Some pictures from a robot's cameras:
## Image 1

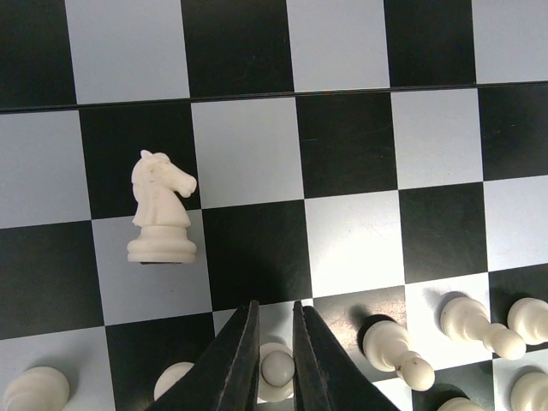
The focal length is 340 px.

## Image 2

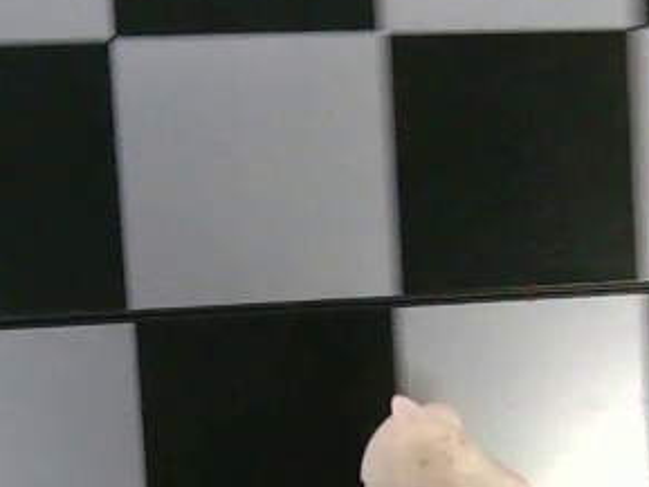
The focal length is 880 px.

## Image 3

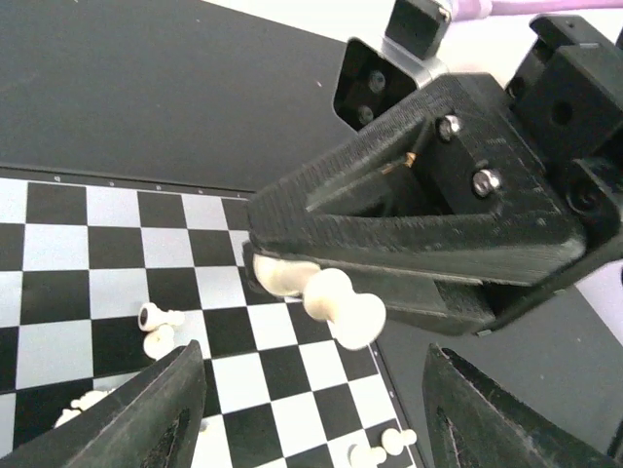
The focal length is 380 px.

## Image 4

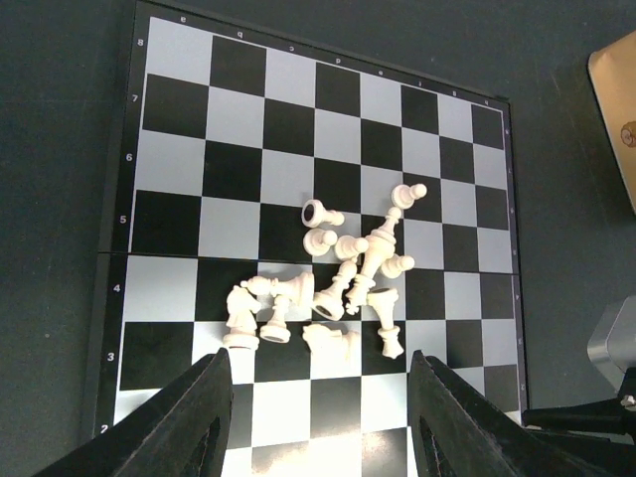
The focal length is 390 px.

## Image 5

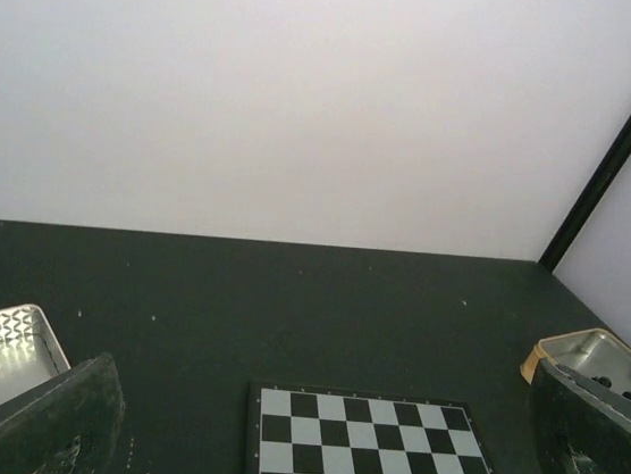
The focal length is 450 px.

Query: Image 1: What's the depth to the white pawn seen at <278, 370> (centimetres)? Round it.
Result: Roughly 10 cm.
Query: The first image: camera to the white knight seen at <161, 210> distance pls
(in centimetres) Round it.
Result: It's 9 cm away.
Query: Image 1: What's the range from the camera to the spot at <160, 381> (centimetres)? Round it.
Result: Estimated at 10 cm.
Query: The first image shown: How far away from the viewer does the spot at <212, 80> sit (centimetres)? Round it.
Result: I'd estimate 10 cm.
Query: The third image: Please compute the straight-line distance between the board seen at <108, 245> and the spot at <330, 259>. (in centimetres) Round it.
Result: Around 19 cm.
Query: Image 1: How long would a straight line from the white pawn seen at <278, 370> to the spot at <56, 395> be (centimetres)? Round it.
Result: Just about 6 cm.
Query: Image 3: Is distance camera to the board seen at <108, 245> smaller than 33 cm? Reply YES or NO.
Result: YES
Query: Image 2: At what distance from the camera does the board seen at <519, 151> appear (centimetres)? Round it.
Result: Looks like 11 cm.
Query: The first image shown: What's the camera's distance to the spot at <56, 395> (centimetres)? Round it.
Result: Somewhere near 9 cm.
